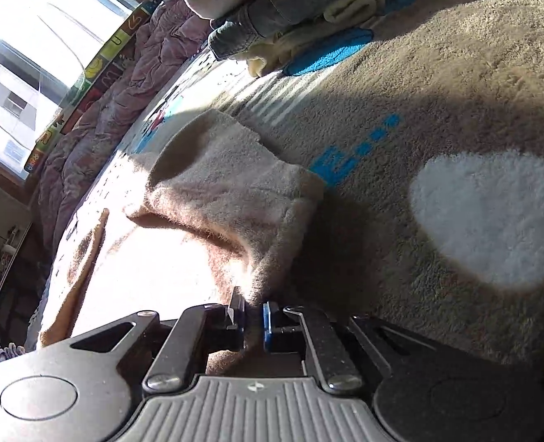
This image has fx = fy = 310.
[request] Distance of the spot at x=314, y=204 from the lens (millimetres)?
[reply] 146
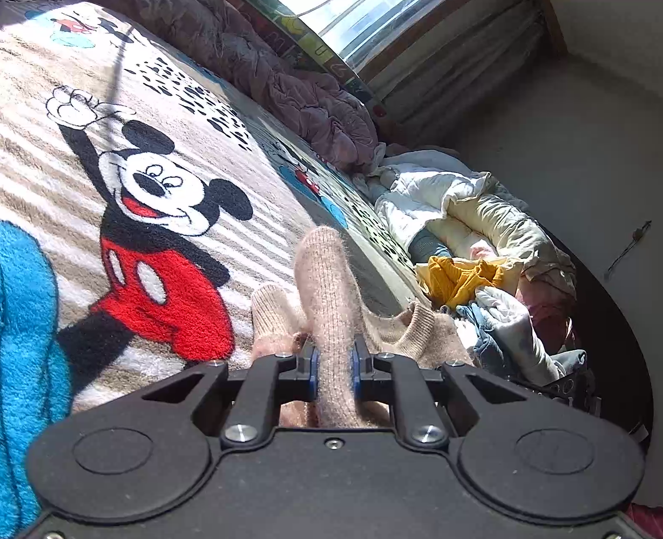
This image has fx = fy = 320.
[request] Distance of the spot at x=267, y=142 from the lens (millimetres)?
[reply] 633
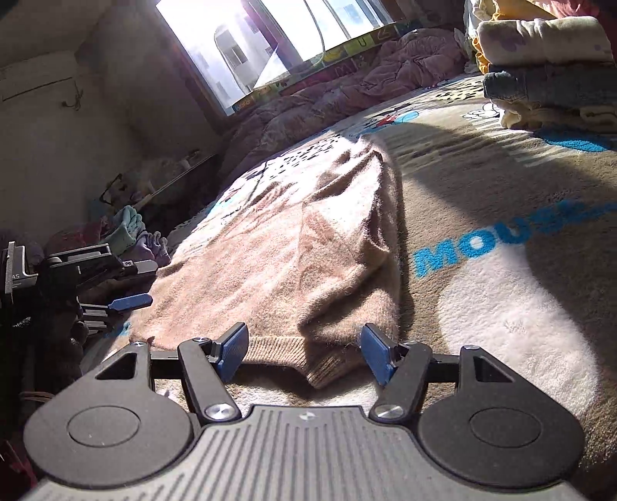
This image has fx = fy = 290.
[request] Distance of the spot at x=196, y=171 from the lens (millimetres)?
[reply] 1858
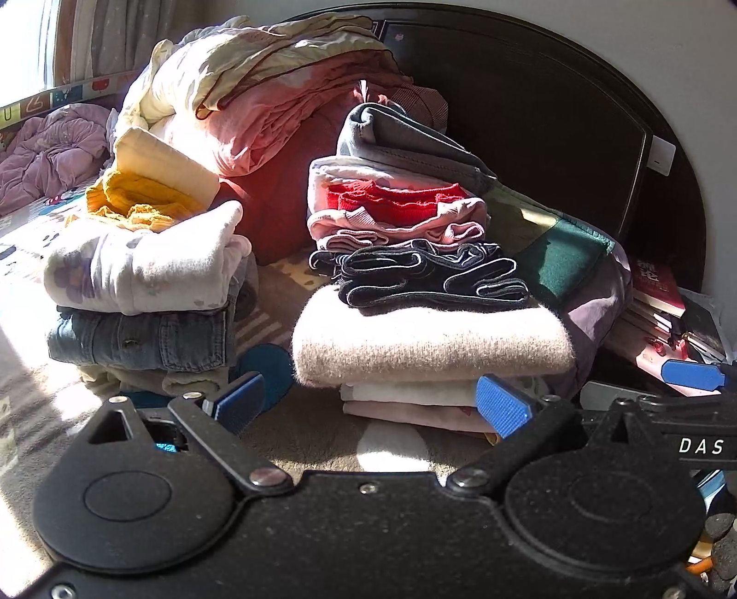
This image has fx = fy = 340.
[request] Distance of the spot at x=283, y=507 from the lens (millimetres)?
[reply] 52
